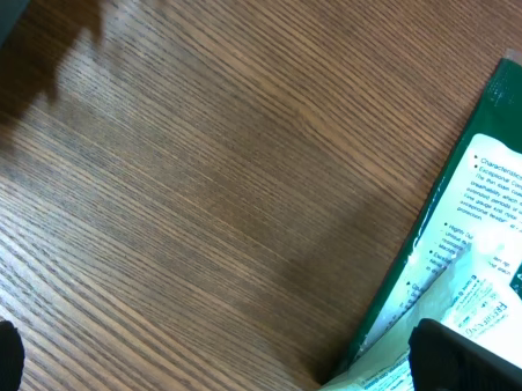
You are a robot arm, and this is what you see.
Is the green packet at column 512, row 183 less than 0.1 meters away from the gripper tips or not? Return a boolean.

false

